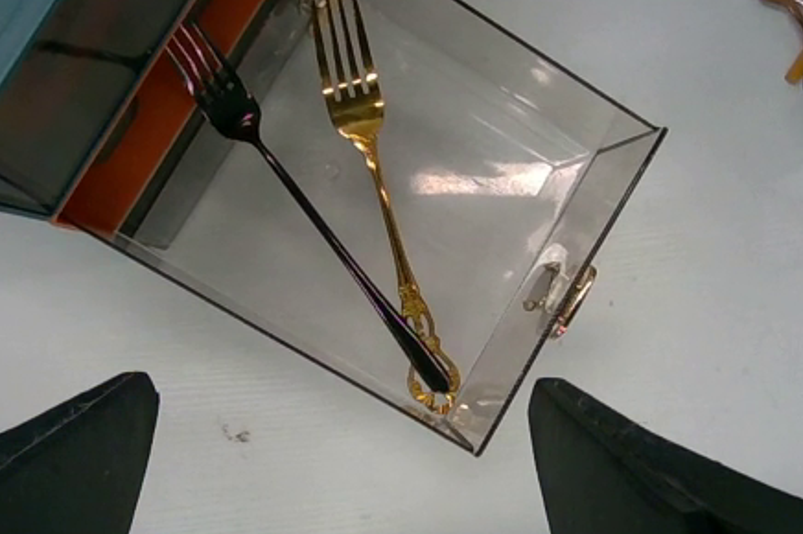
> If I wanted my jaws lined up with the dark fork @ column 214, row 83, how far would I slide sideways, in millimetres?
67 mm left.
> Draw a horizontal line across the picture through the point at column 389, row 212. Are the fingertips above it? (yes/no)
No.
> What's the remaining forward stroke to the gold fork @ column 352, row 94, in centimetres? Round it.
Roughly 19 cm.
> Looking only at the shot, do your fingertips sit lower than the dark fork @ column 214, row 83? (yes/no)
Yes.
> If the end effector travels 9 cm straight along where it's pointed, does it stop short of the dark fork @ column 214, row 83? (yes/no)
Yes.
